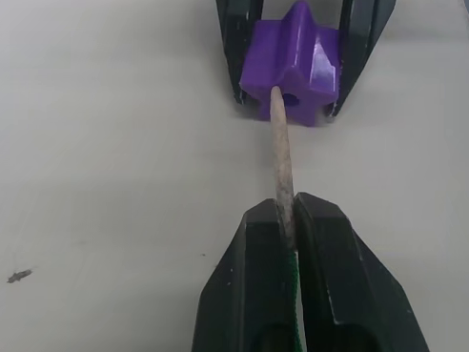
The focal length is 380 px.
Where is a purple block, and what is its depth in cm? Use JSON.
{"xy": [294, 62], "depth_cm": 11.6}
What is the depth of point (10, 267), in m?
0.11
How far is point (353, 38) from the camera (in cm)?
12.1
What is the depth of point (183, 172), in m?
0.13
